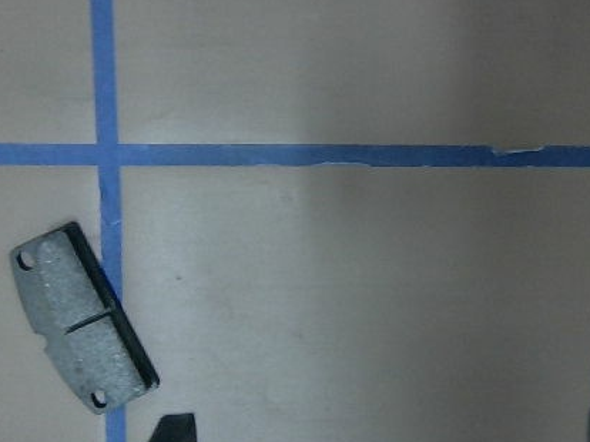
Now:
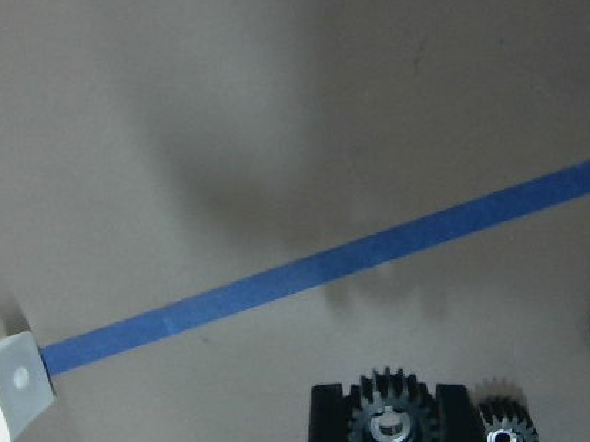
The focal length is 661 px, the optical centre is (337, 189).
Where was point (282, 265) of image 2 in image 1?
out of view
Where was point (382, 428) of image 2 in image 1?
on the gripper
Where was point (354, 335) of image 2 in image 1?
out of view
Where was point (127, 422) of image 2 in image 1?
out of view
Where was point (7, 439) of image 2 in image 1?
out of view
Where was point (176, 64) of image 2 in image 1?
out of view
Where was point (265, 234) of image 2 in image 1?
out of view
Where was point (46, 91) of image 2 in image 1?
out of view
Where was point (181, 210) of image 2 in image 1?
out of view
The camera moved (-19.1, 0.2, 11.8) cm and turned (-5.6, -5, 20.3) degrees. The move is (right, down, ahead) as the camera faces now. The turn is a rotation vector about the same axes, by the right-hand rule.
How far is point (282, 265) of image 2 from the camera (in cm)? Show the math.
Same point in image 1: out of view, so can't triangulate
Estimated depth ≈ 20.5 cm
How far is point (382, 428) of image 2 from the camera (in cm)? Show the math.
Same point in image 1: it moves with the camera, so can't triangulate
Estimated depth ≈ 14.7 cm
